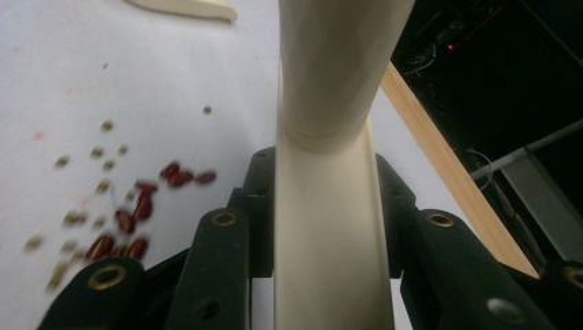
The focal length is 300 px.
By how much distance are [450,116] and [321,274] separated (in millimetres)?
1766

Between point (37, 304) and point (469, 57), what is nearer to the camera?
point (37, 304)

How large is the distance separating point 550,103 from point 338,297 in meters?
1.60

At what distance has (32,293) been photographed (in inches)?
4.89

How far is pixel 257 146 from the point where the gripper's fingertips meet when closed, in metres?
0.11

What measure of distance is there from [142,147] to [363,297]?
15.8 cm

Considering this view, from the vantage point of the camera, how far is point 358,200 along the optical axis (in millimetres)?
81

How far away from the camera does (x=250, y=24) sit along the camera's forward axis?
0.957 ft

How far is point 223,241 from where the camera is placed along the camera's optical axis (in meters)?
0.07

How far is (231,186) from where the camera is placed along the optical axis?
0.19 metres

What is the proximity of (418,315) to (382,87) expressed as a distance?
34.6 cm

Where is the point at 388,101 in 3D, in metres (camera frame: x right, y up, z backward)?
(0.112, 0.074, -0.339)

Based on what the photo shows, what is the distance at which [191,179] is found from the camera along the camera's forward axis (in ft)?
0.60

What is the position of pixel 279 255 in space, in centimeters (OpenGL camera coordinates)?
(-0.3, -2.2, -7.3)

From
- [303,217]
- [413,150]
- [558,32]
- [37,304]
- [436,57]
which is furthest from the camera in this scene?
[436,57]

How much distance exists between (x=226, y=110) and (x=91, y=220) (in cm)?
11.4

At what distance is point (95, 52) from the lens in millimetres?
196

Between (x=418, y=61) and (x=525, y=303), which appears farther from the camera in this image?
(x=418, y=61)

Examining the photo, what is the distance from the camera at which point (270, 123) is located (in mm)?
237

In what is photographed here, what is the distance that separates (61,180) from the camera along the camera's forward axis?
0.491 ft

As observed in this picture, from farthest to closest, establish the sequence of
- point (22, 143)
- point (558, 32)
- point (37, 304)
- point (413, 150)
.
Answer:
1. point (558, 32)
2. point (413, 150)
3. point (22, 143)
4. point (37, 304)

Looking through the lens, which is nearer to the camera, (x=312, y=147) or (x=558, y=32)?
(x=312, y=147)

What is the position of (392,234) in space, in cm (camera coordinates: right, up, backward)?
(2.7, -1.8, -7.9)

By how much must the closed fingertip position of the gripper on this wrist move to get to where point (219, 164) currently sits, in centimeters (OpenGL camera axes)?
(-5.6, 0.9, -8.5)

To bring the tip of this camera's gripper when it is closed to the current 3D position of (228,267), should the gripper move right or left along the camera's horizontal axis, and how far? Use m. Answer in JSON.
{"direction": "left", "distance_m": 0.021}

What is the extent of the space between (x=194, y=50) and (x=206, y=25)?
1.48 inches

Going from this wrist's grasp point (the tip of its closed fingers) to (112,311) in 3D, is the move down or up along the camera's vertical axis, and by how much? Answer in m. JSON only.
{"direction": "down", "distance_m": 0.017}
